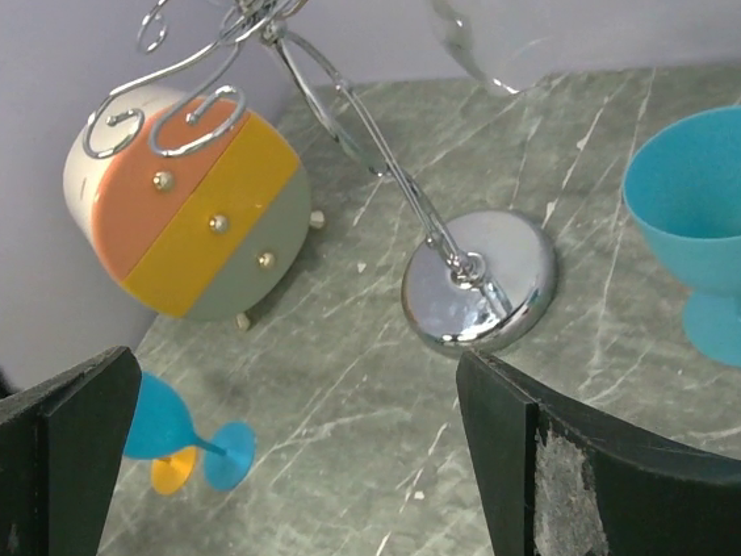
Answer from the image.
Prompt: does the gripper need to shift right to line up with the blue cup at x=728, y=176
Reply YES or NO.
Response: YES

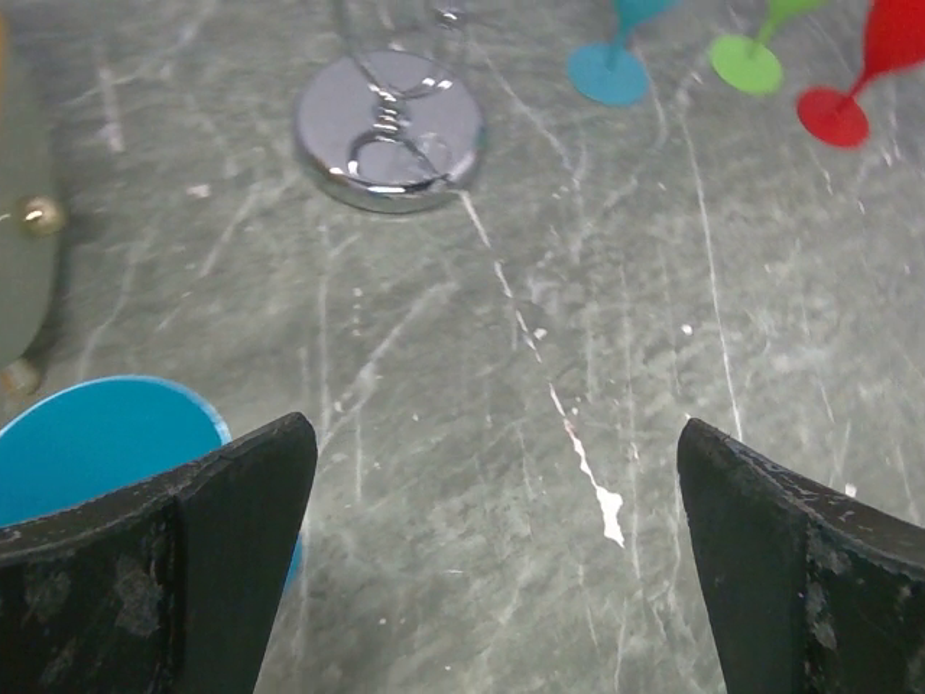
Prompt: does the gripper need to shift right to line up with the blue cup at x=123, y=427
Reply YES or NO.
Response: NO

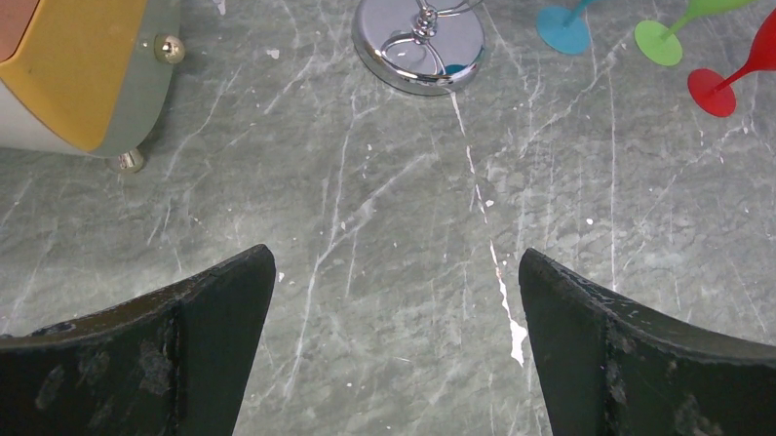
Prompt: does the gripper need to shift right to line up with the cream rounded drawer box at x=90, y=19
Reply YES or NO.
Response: NO

